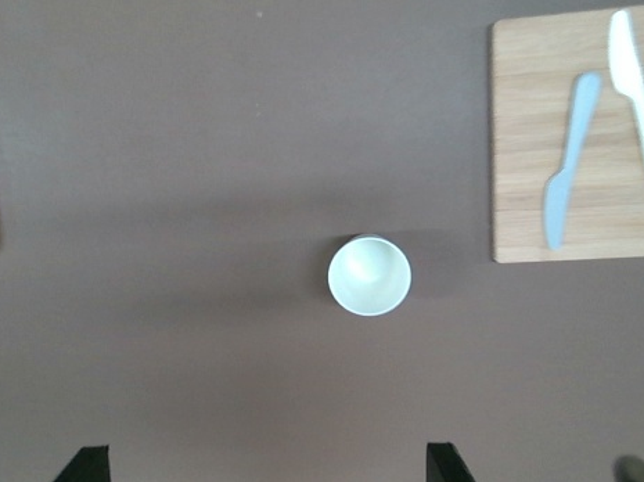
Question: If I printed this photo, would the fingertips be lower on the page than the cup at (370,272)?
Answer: Yes.

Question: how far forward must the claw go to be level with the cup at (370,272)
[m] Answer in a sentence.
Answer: Moving straight along its axis, the tool tip reaches the level of the cup at (370,272) after 0.403 m.

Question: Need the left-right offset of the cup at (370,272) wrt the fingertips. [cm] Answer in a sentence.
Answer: The lateral shift required before the jaws line up with the cup at (370,272) is 8.5 cm right.

